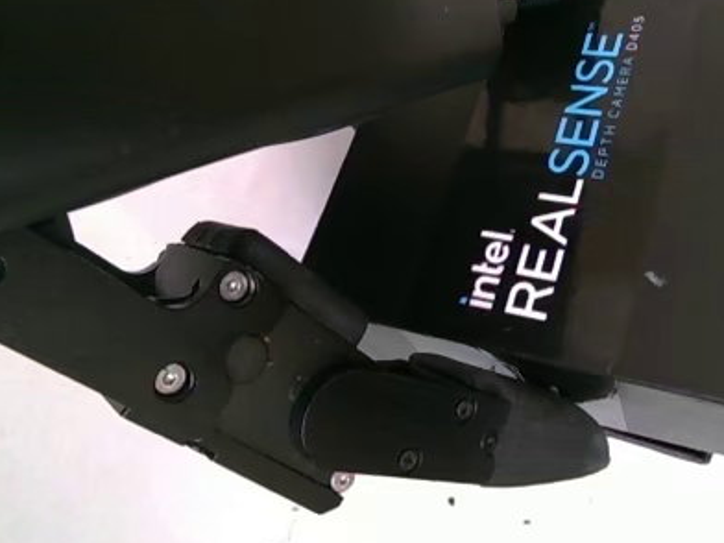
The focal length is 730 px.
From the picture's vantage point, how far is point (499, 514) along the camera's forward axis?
22.6 centimetres

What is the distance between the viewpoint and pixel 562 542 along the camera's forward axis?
0.221 m

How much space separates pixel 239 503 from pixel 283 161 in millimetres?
113

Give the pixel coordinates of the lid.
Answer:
(660, 156)

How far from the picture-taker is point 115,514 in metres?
0.244

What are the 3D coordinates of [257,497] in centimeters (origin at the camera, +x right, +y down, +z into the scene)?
(-3.2, 7.1, 23.8)

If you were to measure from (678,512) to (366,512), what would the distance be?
9.6 centimetres

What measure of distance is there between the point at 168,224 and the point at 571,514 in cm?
16.2

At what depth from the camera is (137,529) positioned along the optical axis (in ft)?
0.794

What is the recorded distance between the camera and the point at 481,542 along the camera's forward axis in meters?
0.224

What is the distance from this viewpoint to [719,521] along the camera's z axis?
0.216 metres

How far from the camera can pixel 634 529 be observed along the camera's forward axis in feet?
0.717

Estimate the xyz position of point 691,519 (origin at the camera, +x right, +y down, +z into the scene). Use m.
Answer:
(0.101, 0.076, 0.217)

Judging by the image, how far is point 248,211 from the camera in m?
0.251
